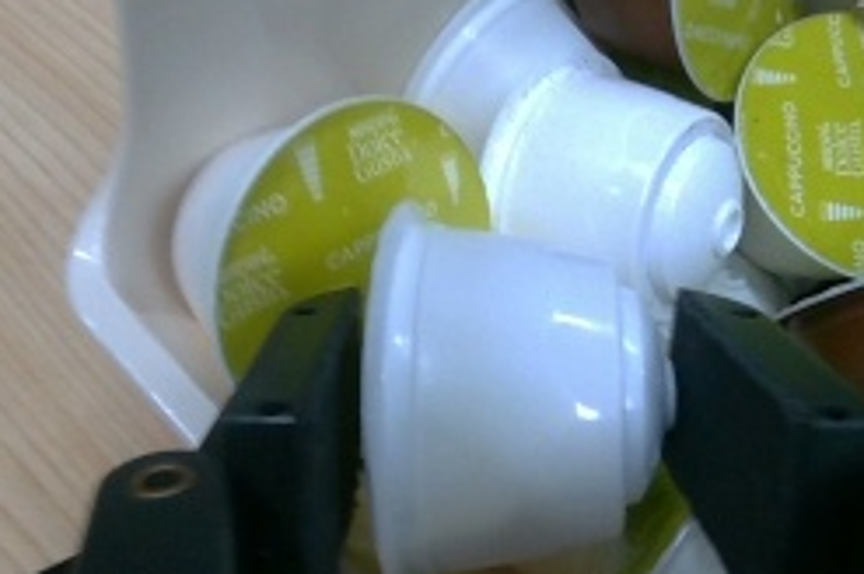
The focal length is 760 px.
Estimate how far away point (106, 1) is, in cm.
21.1
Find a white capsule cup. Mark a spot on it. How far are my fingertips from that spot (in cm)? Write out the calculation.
Where the fingertips would meet: at (499, 362), depth ≈ 11.2 cm
White capsule cup: at (613, 180), depth ≈ 12.1 cm
Forward = object depth − fingertip depth = 12.1 − 11.2 = 0.9 cm
Right of the fingertips ≈ 1.9 cm
Down from the fingertips ≈ -2.8 cm
Distance = √(forward² + right² + down²) = √(0.9² + 1.9² + (-2.8)²) = 3.5 cm
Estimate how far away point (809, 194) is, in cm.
13.4
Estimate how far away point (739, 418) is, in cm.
7.7
